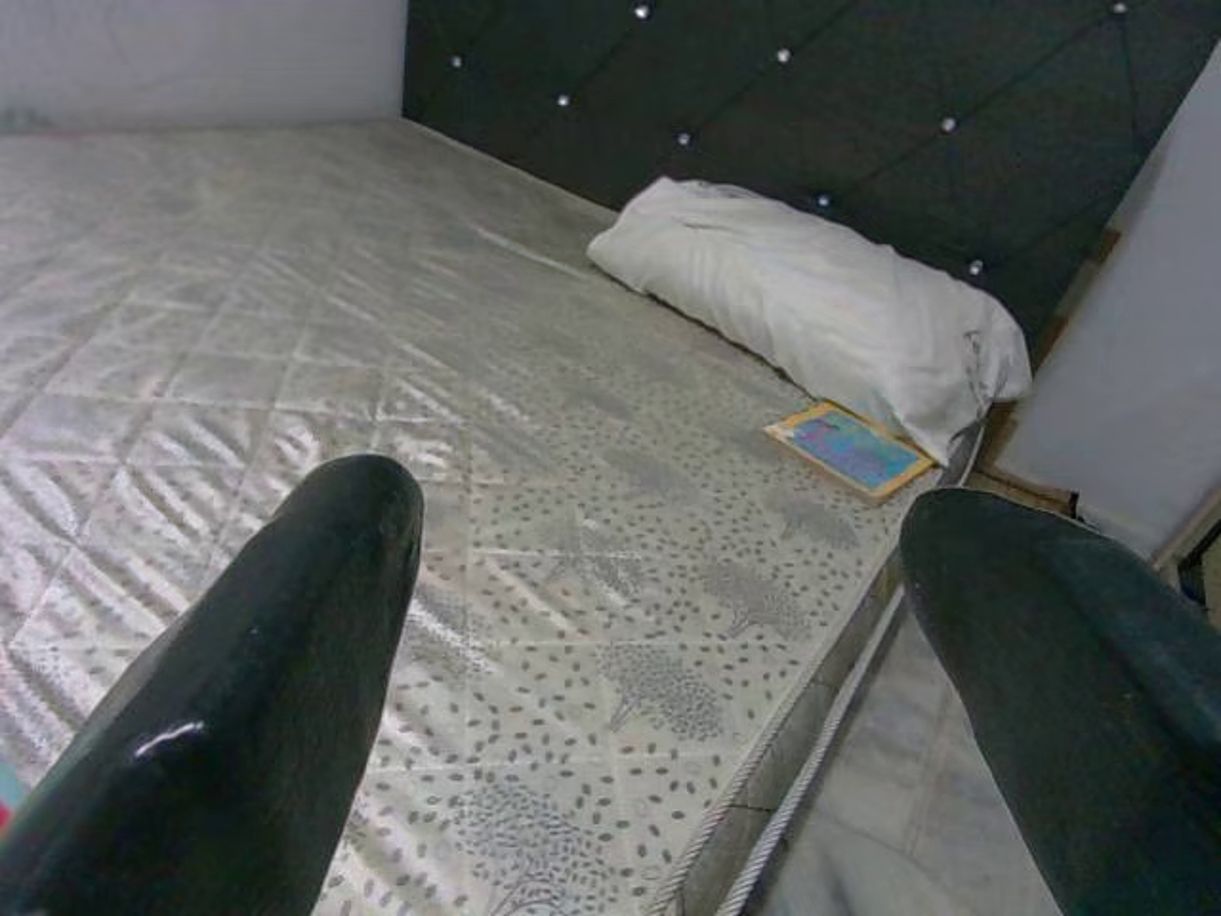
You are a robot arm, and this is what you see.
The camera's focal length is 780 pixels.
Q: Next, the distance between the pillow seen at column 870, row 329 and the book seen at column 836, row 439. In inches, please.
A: 6.7 in
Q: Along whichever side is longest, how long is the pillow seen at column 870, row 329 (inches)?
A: 24.3 in
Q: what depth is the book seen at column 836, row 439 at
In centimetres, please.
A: 95.3 cm
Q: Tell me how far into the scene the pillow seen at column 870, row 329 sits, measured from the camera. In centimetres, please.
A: 101.2 cm
